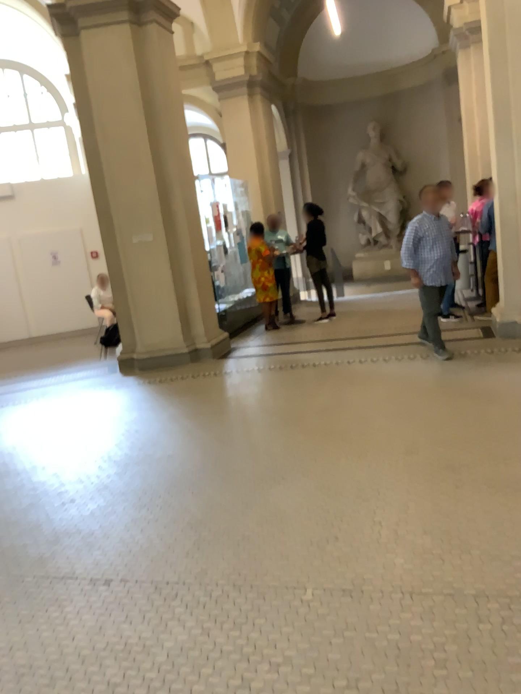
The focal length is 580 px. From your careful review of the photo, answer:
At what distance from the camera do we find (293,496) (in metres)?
3.28

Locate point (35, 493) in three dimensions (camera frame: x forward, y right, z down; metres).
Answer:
(3.81, -1.48, 0.97)

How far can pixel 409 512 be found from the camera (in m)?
2.91

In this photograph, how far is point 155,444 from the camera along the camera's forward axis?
443 centimetres

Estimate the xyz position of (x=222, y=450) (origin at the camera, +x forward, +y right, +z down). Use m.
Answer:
(4.15, -0.28, 0.75)

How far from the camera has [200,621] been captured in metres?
2.31

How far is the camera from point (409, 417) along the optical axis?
4.26 meters

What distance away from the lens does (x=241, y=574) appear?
2578mm

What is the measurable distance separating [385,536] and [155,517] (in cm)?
129

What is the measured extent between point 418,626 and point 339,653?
12.2 inches

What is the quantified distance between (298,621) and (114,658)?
2.29 ft

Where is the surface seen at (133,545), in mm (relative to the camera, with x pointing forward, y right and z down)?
(2988, -657, 1023)

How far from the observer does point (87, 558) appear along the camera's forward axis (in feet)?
9.59

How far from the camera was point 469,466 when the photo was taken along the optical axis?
10.9 feet

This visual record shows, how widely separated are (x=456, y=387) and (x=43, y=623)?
11.5ft

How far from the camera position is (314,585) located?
2426 mm
